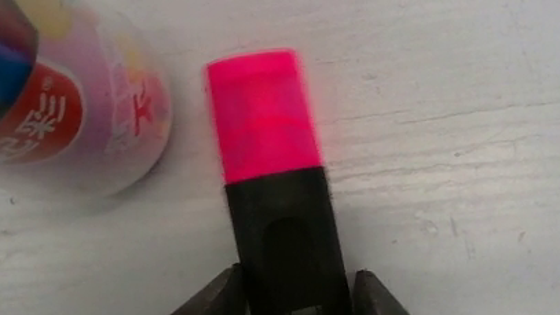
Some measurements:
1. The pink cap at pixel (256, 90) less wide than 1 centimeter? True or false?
False
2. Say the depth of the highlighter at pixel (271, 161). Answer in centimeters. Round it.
Approximately 14 centimeters
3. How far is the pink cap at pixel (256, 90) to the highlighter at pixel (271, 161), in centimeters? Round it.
Approximately 2 centimeters
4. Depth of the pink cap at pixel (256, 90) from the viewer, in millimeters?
Approximately 136 millimeters
